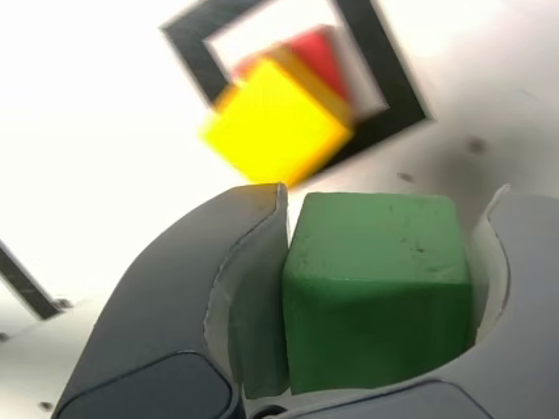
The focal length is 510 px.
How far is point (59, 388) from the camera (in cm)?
37.8
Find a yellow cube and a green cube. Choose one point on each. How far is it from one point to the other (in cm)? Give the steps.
Yellow cube: pixel (282, 123), depth: about 18.4 cm
Green cube: pixel (377, 288), depth: about 10.3 cm
Difference in the image plane: about 5.5 cm
Depth difference = 18.4 - 10.3 = 8.1 cm
Straight-line distance = sqrt(difference in the image plane^2 + depth difference^2) = sqrt(5.5^2 + 8.1^2) = 9.8 cm
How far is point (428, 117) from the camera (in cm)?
25.6
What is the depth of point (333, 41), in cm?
24.5
